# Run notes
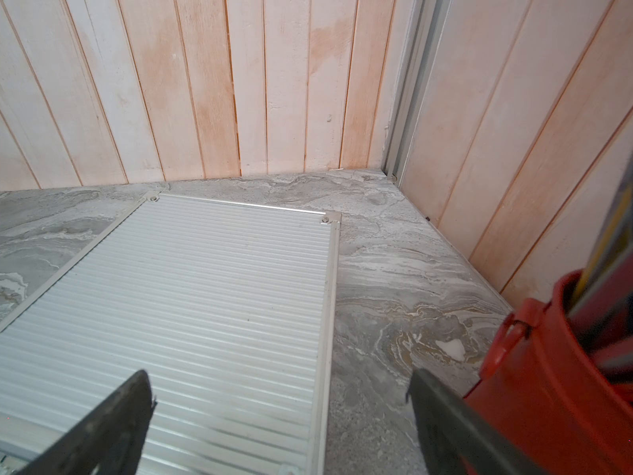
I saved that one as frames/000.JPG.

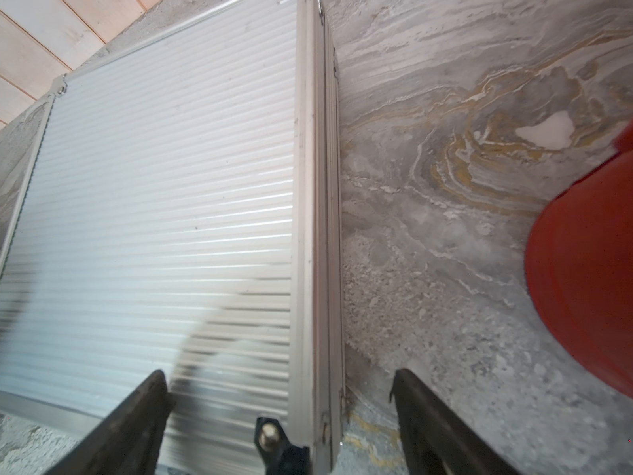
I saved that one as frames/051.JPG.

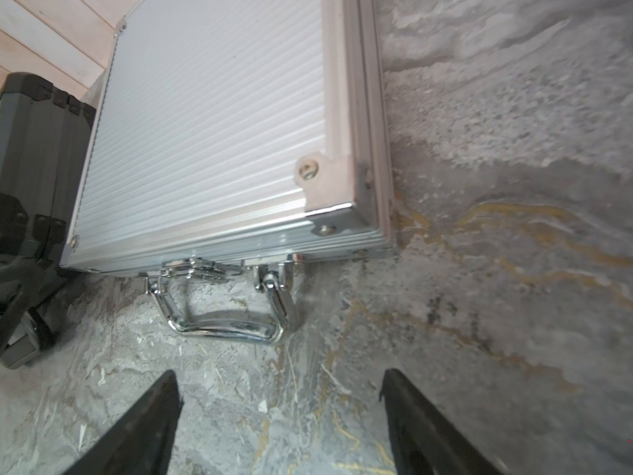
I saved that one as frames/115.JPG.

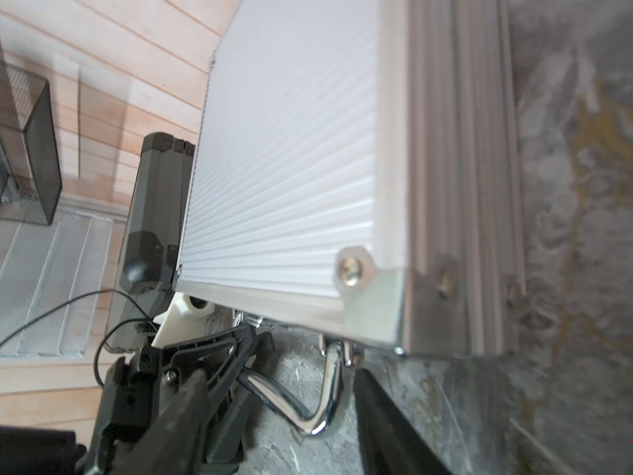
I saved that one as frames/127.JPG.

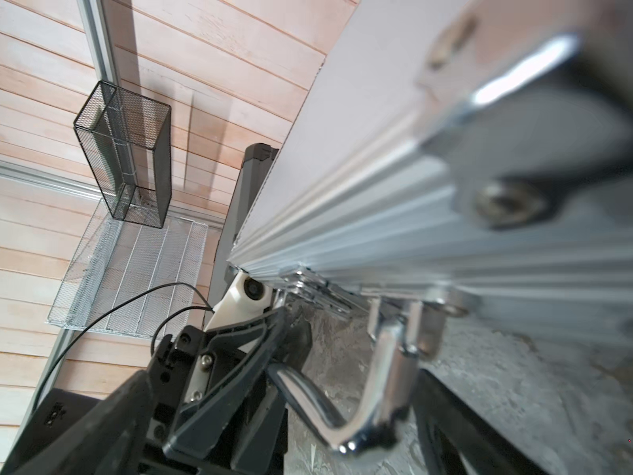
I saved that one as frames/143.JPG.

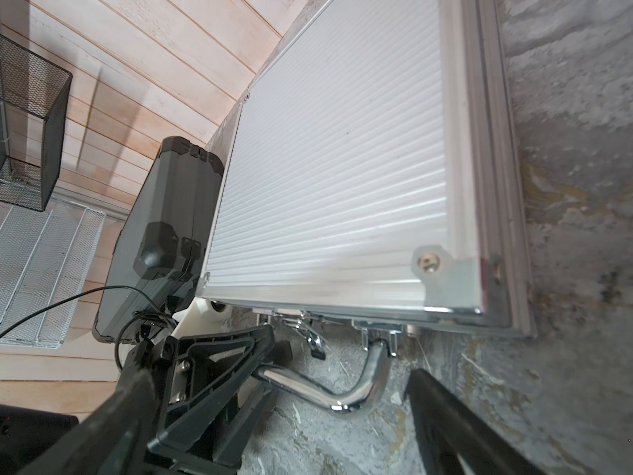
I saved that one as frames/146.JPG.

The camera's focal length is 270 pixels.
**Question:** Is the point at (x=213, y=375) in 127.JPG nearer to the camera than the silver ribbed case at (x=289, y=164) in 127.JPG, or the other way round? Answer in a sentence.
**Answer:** The silver ribbed case at (x=289, y=164) in 127.JPG is closer.

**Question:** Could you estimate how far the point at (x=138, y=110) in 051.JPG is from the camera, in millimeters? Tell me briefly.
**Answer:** Estimated at 142 millimetres.

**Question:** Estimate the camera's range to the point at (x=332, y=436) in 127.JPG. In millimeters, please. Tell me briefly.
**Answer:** About 142 millimetres from the camera.

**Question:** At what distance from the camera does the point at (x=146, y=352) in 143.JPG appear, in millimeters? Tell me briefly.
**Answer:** Maybe 709 millimetres.

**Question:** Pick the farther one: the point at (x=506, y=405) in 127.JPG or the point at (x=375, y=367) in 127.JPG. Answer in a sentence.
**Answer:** That's the point at (x=375, y=367) in 127.JPG.

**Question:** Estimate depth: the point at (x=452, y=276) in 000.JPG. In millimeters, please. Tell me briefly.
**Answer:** 305 millimetres from the camera.

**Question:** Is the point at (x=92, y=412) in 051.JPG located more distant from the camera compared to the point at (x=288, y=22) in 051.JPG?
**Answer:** No

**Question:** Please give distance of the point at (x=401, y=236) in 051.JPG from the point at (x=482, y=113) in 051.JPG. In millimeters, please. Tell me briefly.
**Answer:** Straight line: 78 millimetres.

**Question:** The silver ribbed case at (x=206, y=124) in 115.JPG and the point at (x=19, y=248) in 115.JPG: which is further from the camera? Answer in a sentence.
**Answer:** The point at (x=19, y=248) in 115.JPG is the more distant one.

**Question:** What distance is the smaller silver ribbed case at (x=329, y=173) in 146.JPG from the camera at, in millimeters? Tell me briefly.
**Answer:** About 141 millimetres.

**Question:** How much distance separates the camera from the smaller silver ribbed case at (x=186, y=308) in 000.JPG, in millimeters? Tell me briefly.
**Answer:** 169 millimetres or so.

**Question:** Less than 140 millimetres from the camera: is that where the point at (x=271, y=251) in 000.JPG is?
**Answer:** No

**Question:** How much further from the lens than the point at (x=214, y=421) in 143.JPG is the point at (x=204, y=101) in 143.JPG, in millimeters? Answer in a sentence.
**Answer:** My estimate is 400 millimetres.

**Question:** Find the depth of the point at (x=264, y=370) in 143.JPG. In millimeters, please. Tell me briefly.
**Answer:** Looks like 137 millimetres.

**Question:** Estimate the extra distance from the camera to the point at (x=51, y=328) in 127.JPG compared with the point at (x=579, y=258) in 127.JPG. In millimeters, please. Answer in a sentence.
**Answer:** My estimate is 462 millimetres.

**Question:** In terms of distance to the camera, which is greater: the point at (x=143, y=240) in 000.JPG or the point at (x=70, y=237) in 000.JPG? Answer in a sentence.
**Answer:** It would be the point at (x=70, y=237) in 000.JPG.

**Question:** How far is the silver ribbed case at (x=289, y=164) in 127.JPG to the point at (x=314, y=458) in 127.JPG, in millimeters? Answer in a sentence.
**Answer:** That's roughly 149 millimetres.

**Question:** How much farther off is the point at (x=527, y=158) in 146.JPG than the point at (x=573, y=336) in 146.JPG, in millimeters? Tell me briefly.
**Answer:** Roughly 26 millimetres farther from the camera.

